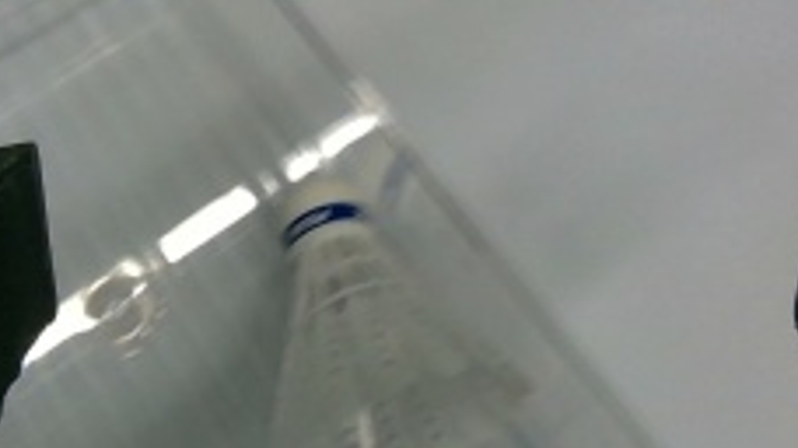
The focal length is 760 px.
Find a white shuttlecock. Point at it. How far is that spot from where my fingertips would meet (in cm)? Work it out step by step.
Where the fingertips would meet: pixel (418, 198), depth: about 11.4 cm
White shuttlecock: pixel (397, 393), depth: about 21.3 cm
Ahead = object depth - fingertip depth = 21.3 - 11.4 = 9.9 cm
Right of the fingertips: about 0.3 cm
Down from the fingertips: about 6.1 cm
Total distance = sqrt(ahead^2 + right^2 + down^2) = sqrt(9.9^2 + 0.3^2 + 6.1^2) = 11.6 cm
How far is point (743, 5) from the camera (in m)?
0.259
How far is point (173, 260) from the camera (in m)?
0.227
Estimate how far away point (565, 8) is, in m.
0.259
